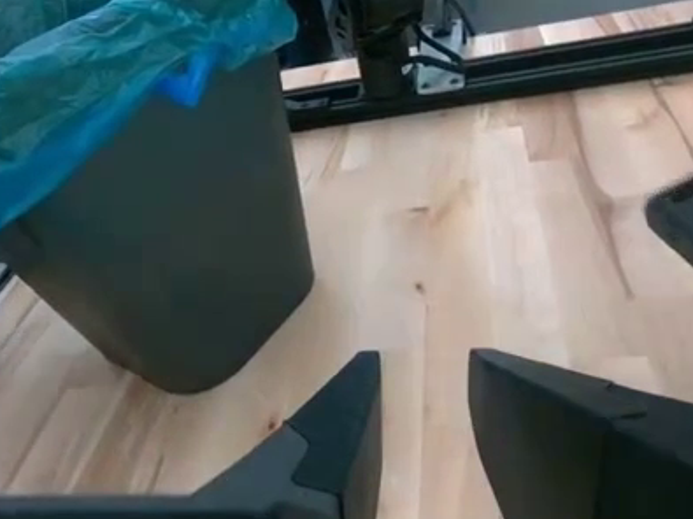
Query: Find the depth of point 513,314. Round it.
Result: 38 cm
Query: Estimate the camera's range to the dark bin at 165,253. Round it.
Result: 32 cm
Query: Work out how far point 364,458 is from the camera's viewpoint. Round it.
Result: 8 cm
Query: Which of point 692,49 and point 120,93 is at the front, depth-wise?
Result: Point 120,93
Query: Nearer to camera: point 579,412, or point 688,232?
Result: Point 579,412
